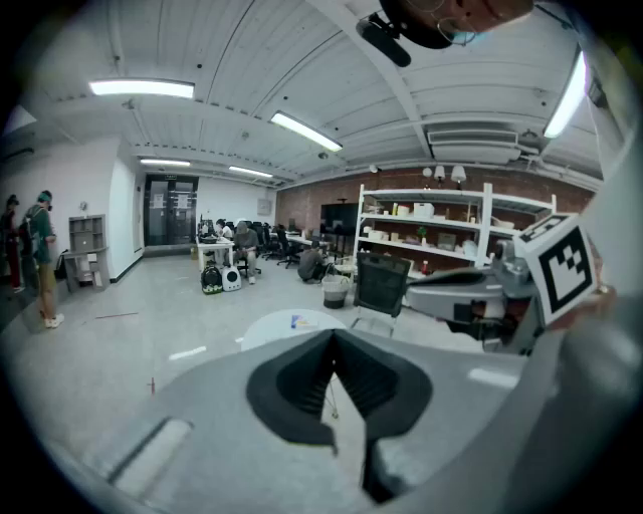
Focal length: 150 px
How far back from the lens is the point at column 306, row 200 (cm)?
449.5
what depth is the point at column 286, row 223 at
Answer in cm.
519.4
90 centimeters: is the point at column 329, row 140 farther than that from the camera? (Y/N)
Y
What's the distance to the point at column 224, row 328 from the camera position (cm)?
134.1
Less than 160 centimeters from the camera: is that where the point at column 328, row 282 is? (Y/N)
N
